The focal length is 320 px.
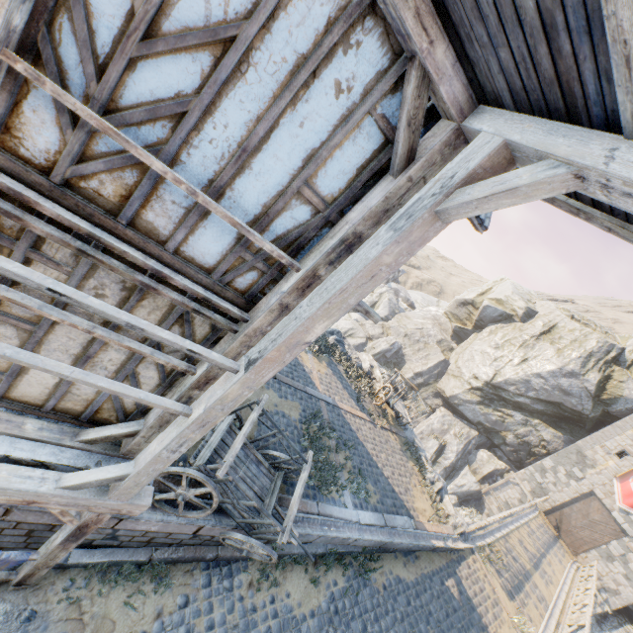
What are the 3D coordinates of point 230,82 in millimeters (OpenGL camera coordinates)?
(-659, 1801, -2438)

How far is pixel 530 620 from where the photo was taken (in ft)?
39.9

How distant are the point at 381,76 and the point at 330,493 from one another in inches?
356

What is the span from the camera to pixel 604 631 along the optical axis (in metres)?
21.2

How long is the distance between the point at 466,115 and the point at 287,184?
63.0 inches

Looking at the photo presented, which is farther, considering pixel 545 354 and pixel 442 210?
pixel 545 354

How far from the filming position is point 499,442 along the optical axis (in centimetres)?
2931

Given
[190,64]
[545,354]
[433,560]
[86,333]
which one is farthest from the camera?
[545,354]

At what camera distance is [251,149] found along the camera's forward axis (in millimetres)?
2723

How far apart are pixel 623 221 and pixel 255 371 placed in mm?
3096

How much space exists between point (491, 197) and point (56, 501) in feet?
18.2

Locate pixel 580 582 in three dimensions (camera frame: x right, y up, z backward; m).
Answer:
(15.88, -15.99, -19.06)

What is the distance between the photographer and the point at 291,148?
2816 mm

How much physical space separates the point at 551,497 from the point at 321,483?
86.8 feet

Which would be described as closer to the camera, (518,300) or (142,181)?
(142,181)

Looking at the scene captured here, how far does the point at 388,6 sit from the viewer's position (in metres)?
2.13

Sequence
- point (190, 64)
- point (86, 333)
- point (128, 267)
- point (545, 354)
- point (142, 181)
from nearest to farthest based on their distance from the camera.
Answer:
point (190, 64) → point (142, 181) → point (128, 267) → point (86, 333) → point (545, 354)

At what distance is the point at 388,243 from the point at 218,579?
835cm

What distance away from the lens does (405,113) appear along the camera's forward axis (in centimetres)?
257

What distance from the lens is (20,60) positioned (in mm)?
1952

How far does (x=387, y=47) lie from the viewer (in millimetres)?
2500

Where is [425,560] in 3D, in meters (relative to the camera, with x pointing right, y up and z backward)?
(3.76, -8.38, -10.88)

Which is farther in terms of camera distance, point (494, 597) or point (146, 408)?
point (494, 597)
